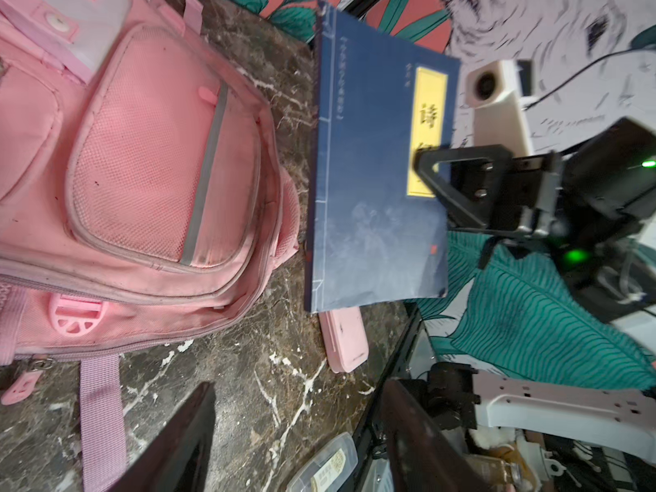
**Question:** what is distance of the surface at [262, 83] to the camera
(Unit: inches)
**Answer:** 19.0

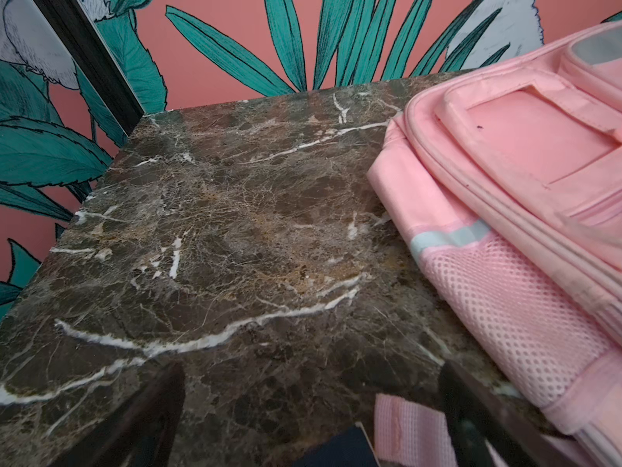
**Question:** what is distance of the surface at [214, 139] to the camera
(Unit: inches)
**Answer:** 12.7

